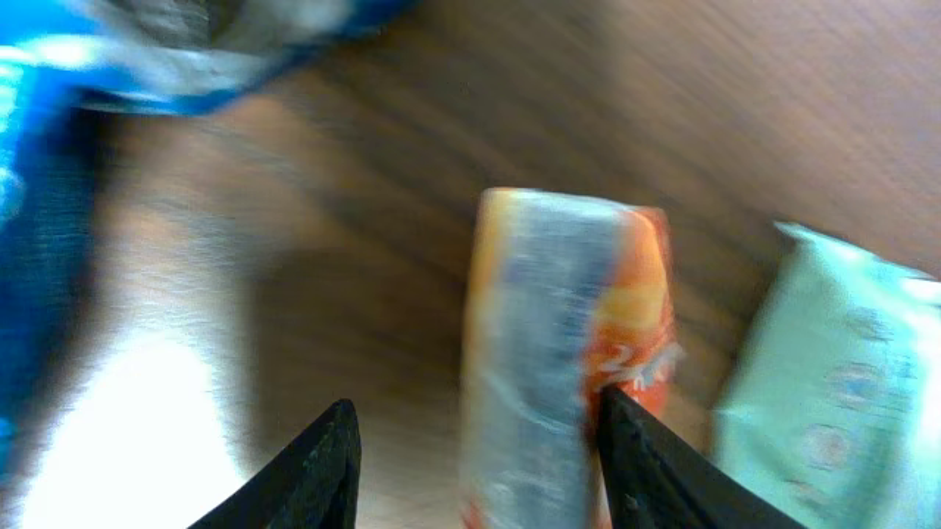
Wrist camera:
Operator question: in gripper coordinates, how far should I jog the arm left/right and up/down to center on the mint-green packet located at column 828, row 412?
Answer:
Right: 0.100 m, down: 0.020 m.
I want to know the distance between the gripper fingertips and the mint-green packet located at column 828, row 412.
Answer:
~0.106 m.
